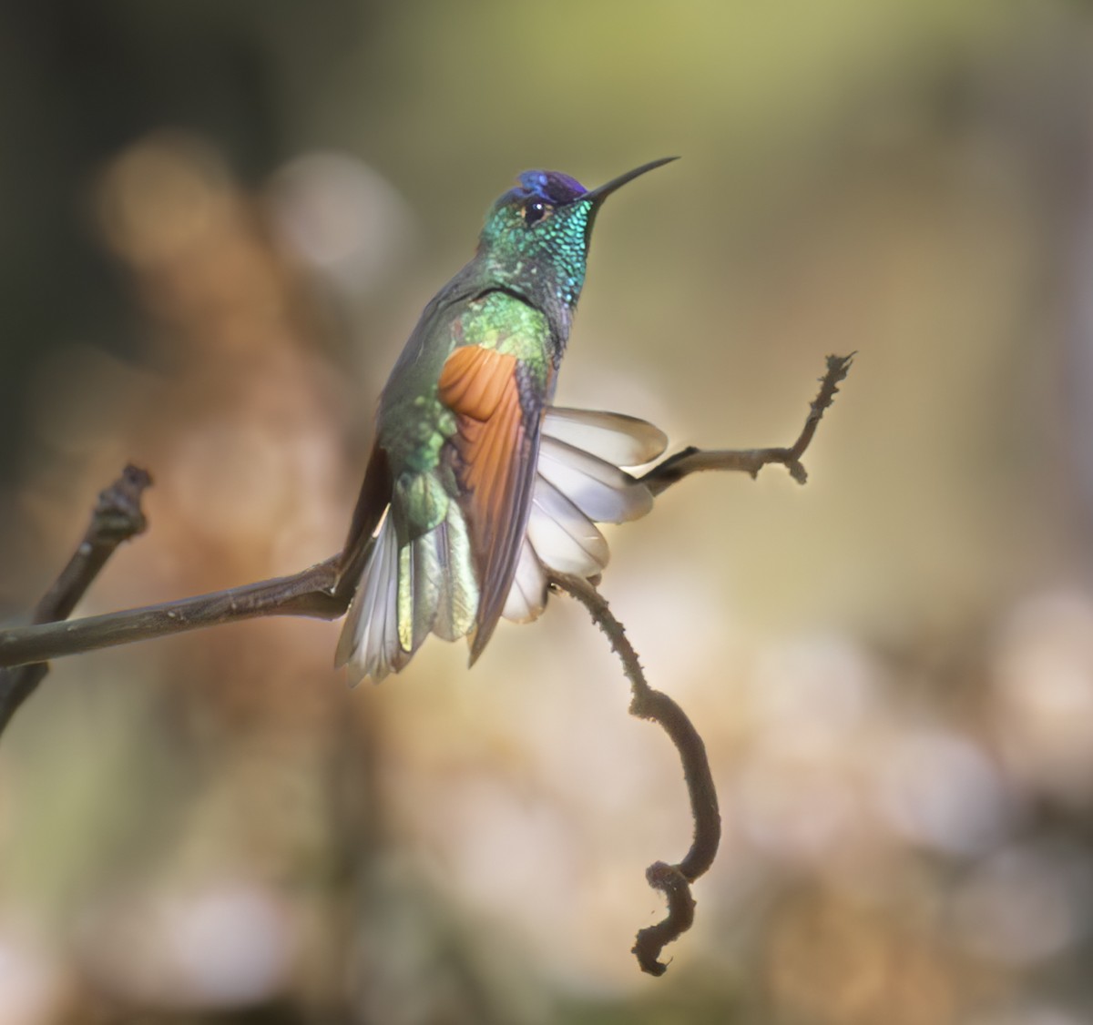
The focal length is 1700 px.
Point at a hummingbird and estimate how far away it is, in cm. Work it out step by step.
Location: (487, 446)
Opposite edges: (383, 677), (575, 179)
Size in the image = √((575 - 383)² + (677 - 179)²) = 534 px
True size ≈ 8.6 cm
Distance from the camera = focal length × true size / size in the image = 1700 × 8.6 / 534 = 27.4 cm
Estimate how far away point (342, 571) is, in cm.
26.1
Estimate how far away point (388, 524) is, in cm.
27.6
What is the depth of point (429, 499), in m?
0.271
